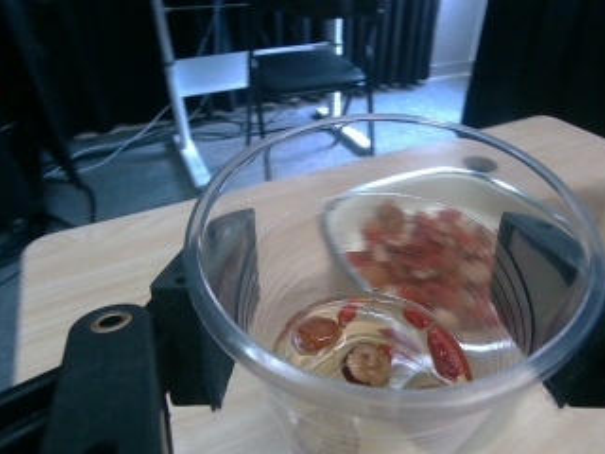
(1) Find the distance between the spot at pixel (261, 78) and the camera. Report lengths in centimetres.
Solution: 142 centimetres
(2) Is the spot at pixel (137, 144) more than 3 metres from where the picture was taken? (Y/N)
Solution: N
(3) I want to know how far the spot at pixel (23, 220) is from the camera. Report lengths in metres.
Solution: 1.39 metres
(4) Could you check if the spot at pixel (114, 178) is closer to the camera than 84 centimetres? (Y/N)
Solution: N
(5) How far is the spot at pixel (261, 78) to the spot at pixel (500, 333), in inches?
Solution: 56 inches
